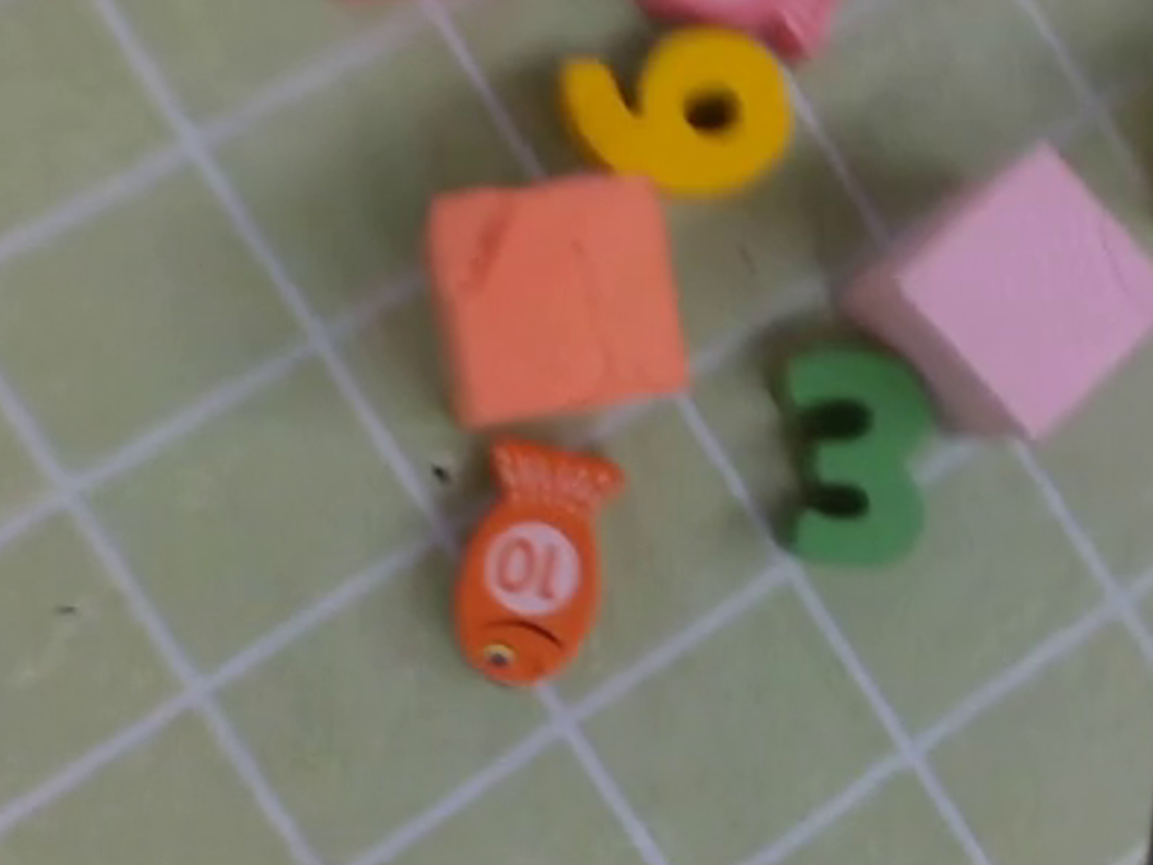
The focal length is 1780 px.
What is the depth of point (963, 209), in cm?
30.7
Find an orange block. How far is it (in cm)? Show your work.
Pixel: (550, 274)
Edges: (442, 314), (674, 278)
Span in pixels = √((674 − 442)² + (314 − 278)²) = 235 px
Real span ≈ 3.9 cm
Distance from the camera = focal length × real span ÷ span in pixels = 1780 × 3.9 ÷ 235 = 29.5 cm
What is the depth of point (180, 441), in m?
0.309
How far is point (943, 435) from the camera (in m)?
0.335
